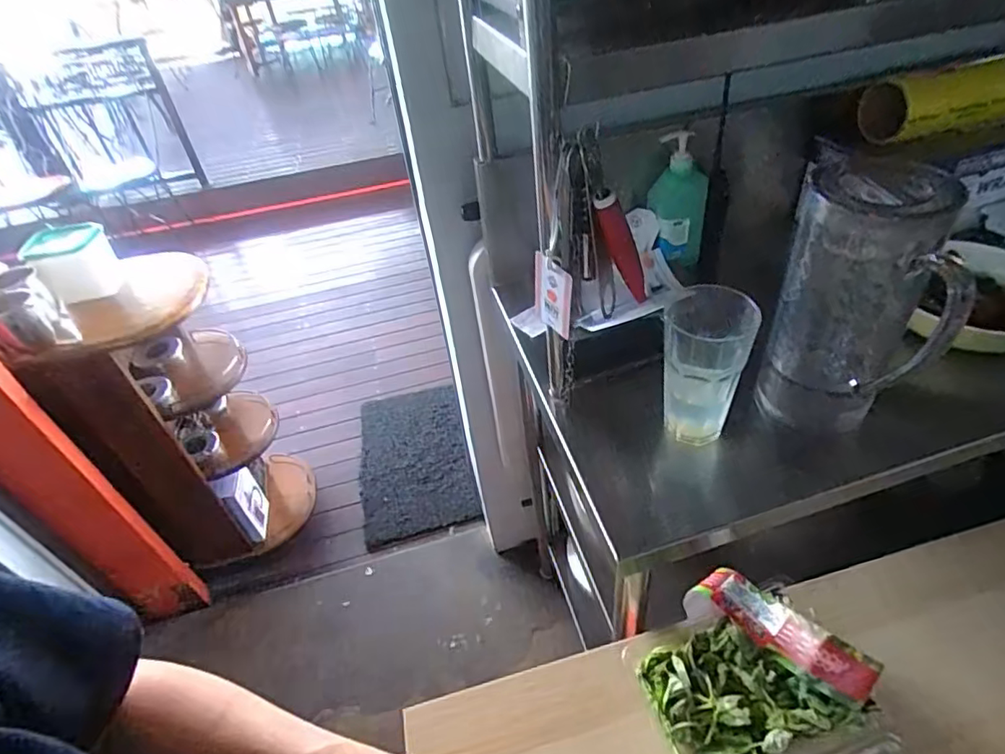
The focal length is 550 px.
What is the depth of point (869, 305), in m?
0.47
